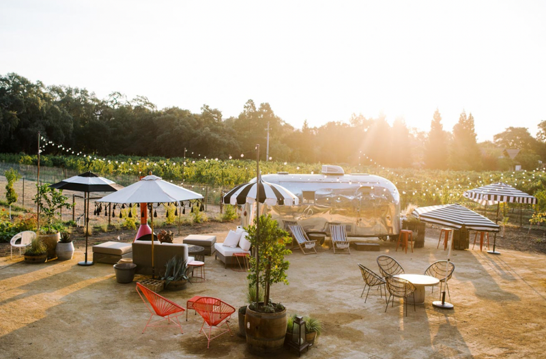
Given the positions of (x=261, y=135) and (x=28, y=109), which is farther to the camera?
(x=261, y=135)

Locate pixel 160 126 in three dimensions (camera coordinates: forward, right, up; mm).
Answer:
(51219, -14271, 6683)

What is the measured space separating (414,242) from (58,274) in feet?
36.2

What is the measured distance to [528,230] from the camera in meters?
18.2

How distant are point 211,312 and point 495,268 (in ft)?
29.7

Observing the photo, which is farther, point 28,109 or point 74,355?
point 28,109

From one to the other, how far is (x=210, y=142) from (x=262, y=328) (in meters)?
43.8

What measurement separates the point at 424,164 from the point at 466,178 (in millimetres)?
35047

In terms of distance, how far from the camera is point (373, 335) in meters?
6.62

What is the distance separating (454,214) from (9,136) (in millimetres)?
48140

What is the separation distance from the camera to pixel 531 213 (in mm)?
23781

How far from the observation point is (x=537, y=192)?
17906mm

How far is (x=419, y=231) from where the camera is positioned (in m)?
14.2

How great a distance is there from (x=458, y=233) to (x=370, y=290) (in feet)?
21.9

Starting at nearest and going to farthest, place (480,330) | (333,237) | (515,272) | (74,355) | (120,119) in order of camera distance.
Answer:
(74,355), (480,330), (515,272), (333,237), (120,119)

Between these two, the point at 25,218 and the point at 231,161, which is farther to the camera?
the point at 231,161

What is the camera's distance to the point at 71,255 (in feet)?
36.1

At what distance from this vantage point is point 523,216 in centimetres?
2308

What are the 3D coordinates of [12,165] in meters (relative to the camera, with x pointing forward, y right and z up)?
(35.88, -23.04, 1.24)

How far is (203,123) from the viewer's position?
52.6 meters

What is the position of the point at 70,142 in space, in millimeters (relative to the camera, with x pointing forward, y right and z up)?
(49375, -24647, 4530)

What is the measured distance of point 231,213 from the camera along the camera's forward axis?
61.6ft

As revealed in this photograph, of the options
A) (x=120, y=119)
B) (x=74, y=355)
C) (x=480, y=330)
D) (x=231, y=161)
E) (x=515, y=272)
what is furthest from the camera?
(x=120, y=119)
